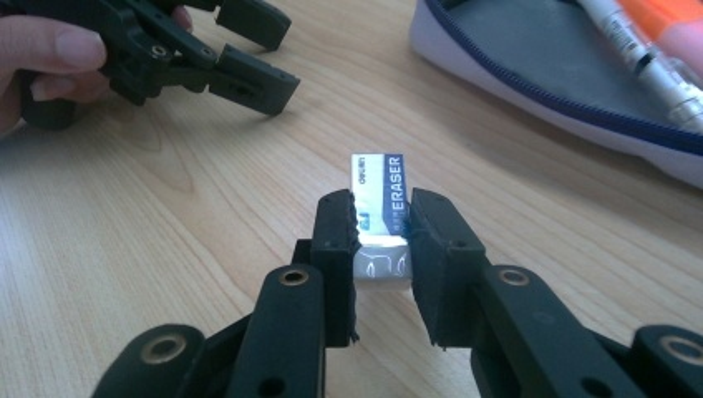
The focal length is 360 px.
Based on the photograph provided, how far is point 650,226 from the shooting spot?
0.434 feet

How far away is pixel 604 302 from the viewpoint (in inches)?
4.65

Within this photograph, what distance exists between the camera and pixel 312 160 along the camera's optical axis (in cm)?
17.3

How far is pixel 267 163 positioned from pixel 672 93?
0.567 ft

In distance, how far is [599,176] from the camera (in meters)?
0.15

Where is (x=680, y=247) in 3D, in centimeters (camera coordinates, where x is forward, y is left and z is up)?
(12.6, -11.6, -1.7)

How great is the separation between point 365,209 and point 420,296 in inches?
1.06

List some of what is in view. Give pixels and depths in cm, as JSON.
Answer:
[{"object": "white eraser", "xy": [378, 194], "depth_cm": 10.1}]

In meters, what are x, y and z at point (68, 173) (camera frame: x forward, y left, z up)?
(0.189, 0.149, 0.013)

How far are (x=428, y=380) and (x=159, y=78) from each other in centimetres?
15.0

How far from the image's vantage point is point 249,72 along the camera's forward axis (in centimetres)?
16.9

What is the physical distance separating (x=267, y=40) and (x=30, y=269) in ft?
0.57

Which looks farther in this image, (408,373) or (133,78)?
(133,78)

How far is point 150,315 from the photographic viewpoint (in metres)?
0.14

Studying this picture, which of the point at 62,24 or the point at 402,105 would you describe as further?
the point at 402,105

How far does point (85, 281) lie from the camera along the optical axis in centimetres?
14.7

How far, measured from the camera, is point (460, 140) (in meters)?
0.17
